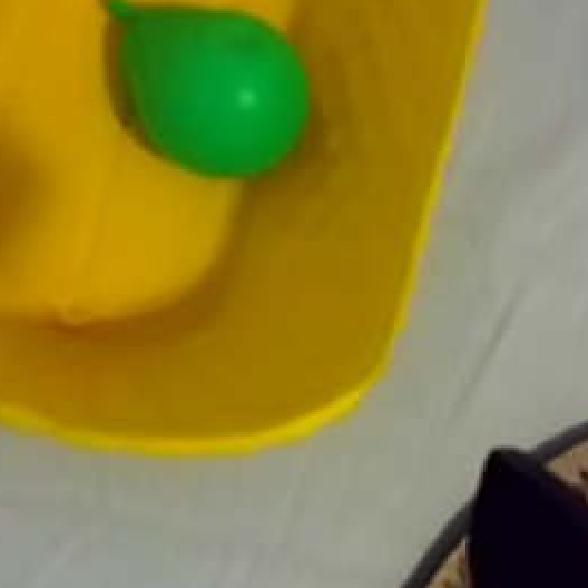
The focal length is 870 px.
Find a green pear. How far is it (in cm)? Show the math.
Pixel: (214, 87)
Endpoints: (192, 172), (212, 9)
Size in the image = sqrt((212 - 192)**2 + (172 - 9)**2) = 164 px
Real size ~ 6.3 cm
Depth = focal length * real size / size in the image = 870 * 6.3 / 164 = 33.4 cm
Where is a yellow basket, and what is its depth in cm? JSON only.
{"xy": [337, 281], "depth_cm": 31.1}
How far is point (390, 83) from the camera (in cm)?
30.8
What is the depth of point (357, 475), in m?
0.396
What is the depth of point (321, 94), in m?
0.348
